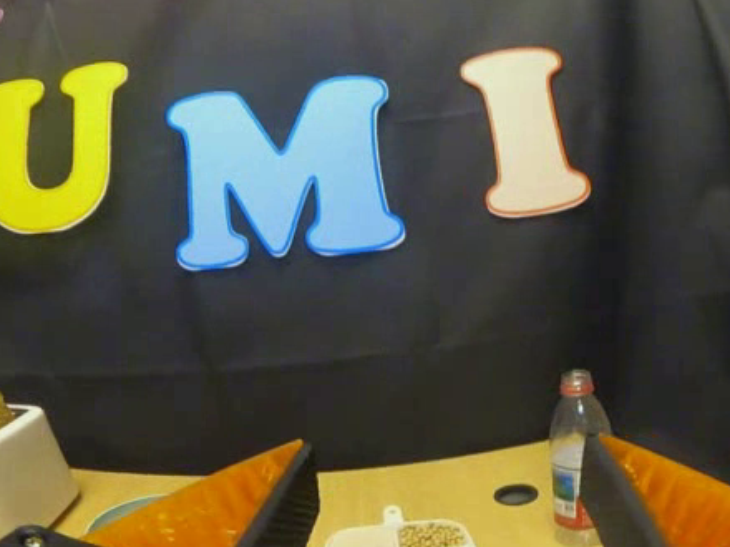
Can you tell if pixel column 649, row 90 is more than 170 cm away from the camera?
no
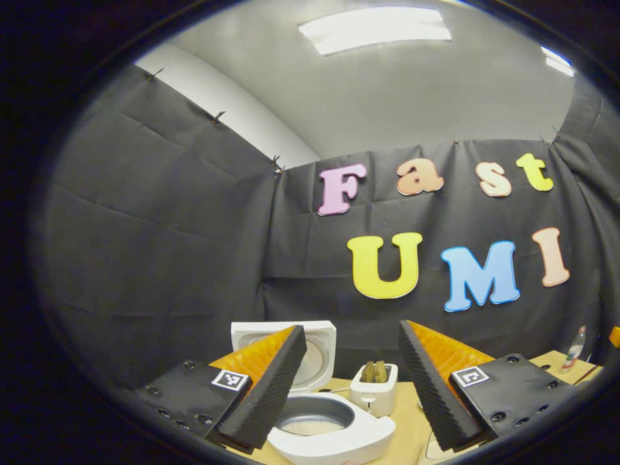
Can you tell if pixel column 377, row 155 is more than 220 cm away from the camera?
no
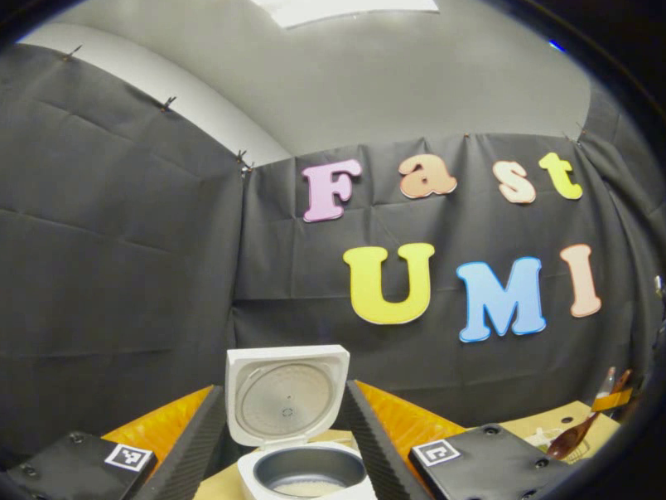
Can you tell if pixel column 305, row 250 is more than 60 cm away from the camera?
yes
